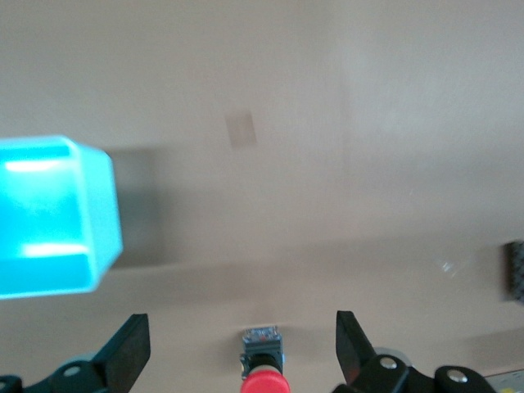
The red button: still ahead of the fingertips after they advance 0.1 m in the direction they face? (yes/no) no
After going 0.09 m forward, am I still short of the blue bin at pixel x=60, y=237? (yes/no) yes
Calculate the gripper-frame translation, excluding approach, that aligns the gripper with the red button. right 0.012 m, down 0.089 m
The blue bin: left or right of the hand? left
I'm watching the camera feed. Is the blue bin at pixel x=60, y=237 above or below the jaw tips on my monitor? above
